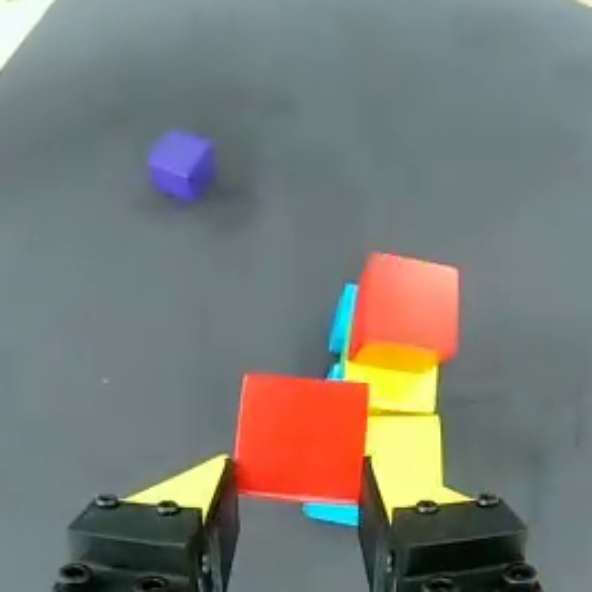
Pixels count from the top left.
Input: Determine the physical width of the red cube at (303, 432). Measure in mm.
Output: 30 mm
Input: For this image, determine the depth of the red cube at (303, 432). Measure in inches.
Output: 4.2 in
